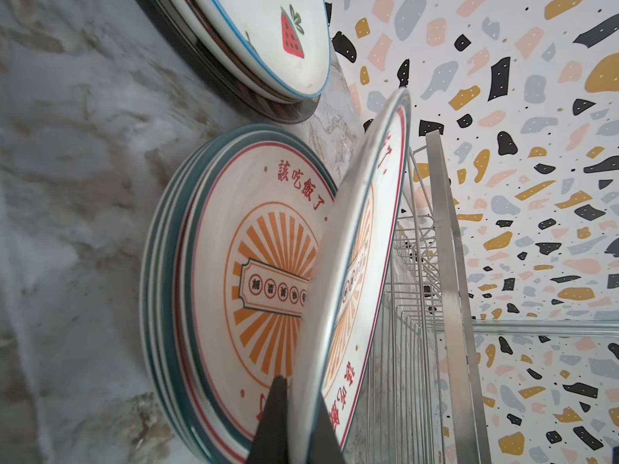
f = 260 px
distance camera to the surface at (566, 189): 20 in
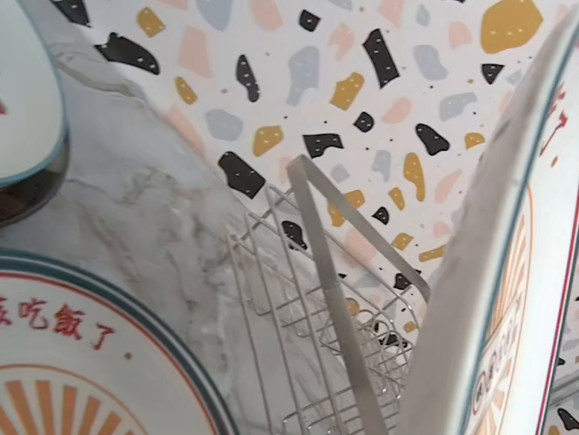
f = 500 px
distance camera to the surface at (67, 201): 14 in
